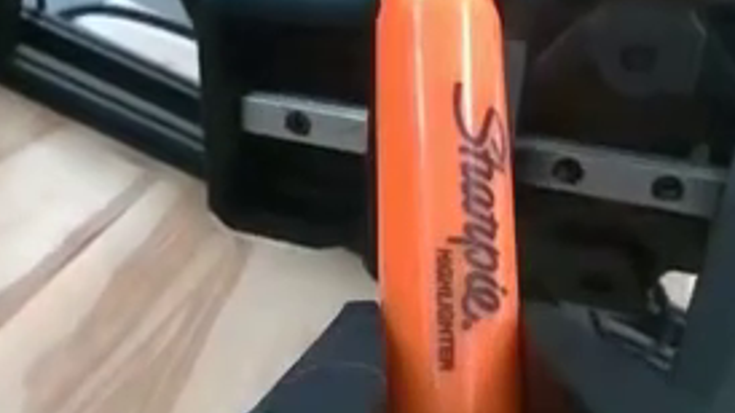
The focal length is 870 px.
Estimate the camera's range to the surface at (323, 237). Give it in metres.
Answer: ~0.208m
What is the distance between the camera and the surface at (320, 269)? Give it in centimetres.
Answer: ~50.4cm
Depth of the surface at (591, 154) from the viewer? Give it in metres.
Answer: ~0.175m
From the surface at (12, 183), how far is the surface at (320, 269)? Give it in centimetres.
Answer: ~17.6cm
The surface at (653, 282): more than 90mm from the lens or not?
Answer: yes
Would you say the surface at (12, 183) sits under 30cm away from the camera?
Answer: no
